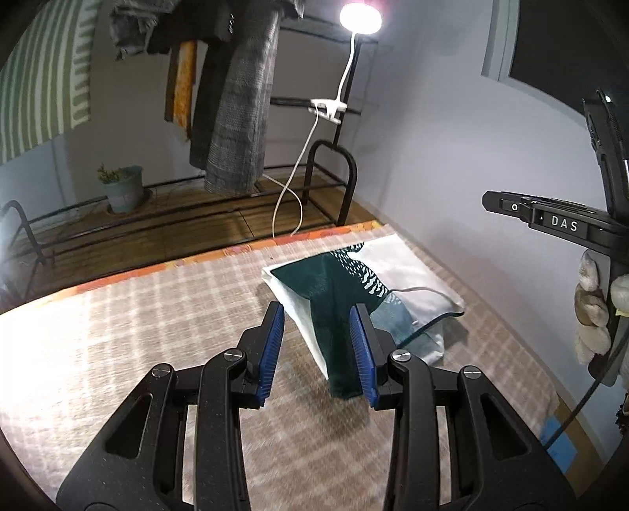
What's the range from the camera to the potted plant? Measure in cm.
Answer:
Approx. 55.6 cm
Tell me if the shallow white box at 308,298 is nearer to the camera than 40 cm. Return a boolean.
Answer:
Can't see any shallow white box
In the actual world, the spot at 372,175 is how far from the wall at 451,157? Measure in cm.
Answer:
Approx. 49.8 cm
